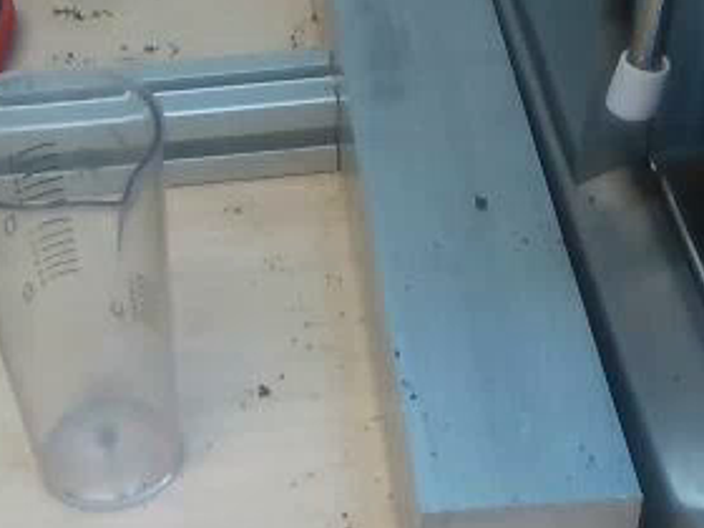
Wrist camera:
<question>The spot at (685, 431) and the spot at (101, 13): which is further from the camera?</question>
<answer>spot at (101, 13)</answer>
<question>Please determine how far apart the spot at (687, 524) and the thicker metal bar at (451, 252) are. Give it in cm.</question>
<answer>10.0</answer>
<question>Between the spot at (685, 431) and the spot at (627, 461), what's the distance (cm)?</question>
<answer>1.5</answer>
